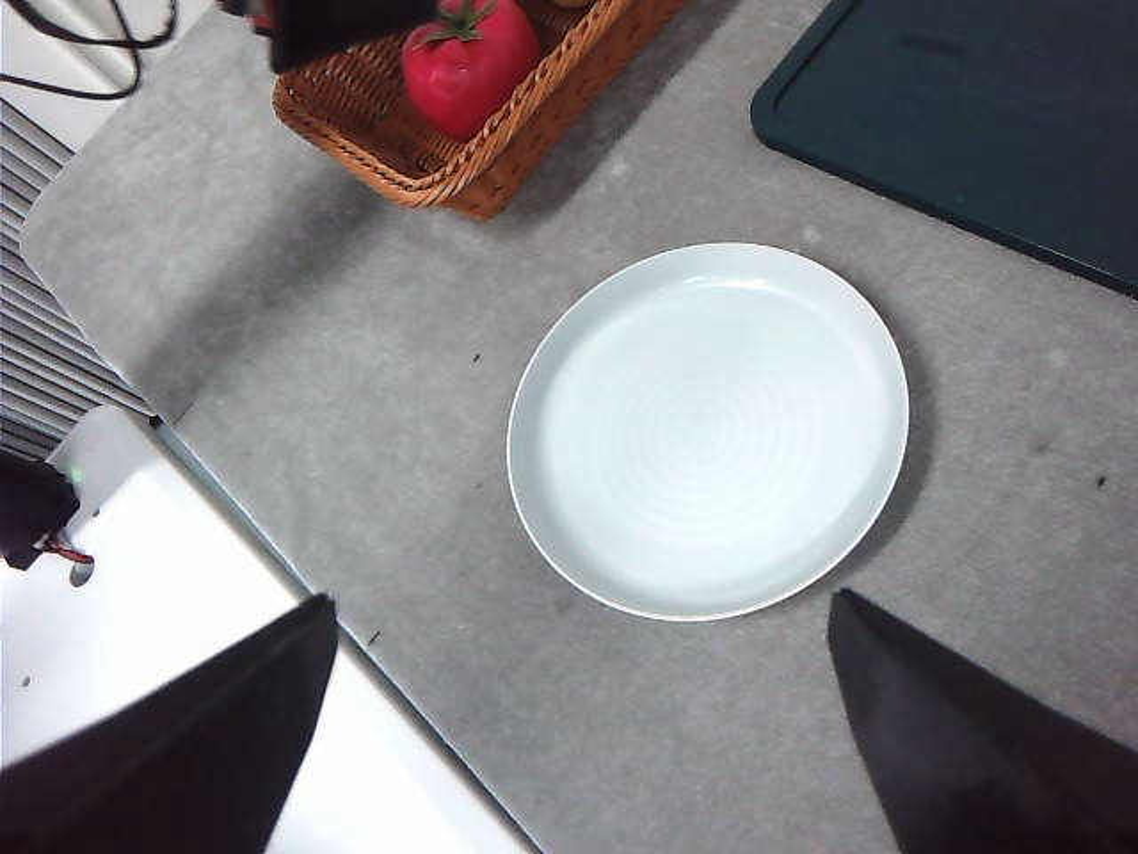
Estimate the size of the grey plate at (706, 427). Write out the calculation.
Real size: about 18.5 cm
Edges: (507, 432), (907, 432)
Size in pixels = 907 - 507 = 400 px
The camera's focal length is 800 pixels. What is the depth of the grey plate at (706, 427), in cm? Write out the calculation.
Distance from the camera = focal length * real size / size in pixels = 800 * 18.5 / 400 = 37.0 cm
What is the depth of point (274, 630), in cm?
10.8
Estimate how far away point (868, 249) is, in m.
0.383
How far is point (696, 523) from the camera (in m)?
0.361
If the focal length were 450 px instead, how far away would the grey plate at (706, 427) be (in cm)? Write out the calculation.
Distance from the camera = focal length * real size / size in pixels = 450 * 18.5 / 400 = 20.8 cm
